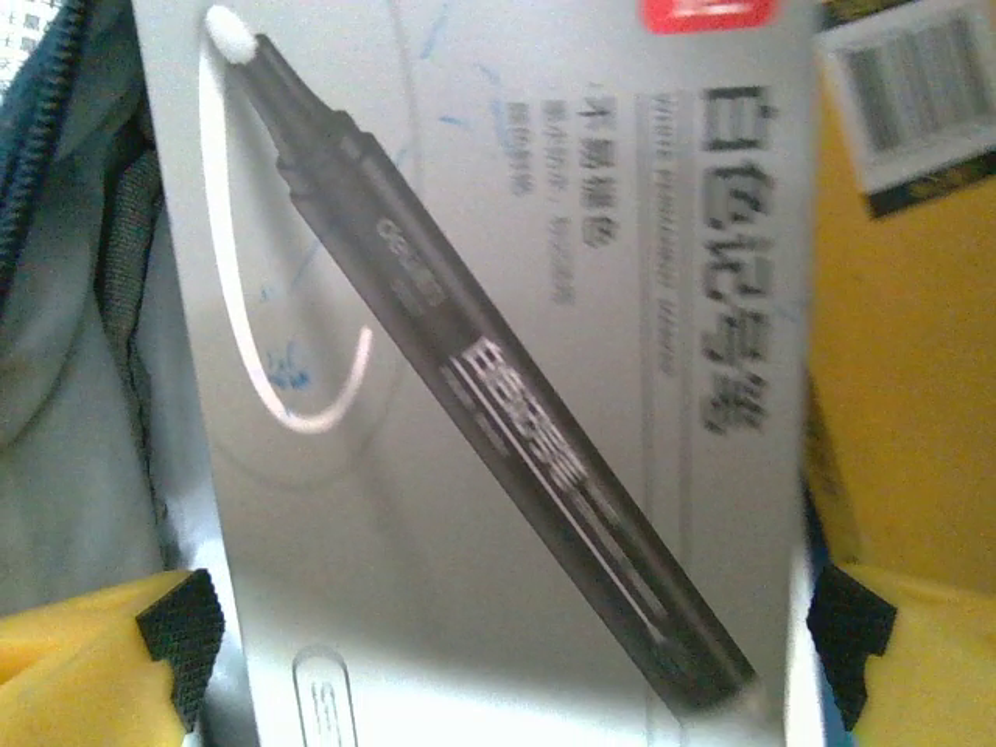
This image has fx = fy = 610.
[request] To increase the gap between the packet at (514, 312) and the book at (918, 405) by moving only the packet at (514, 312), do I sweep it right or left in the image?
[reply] left
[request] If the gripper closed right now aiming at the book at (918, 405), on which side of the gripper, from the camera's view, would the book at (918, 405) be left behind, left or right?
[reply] right
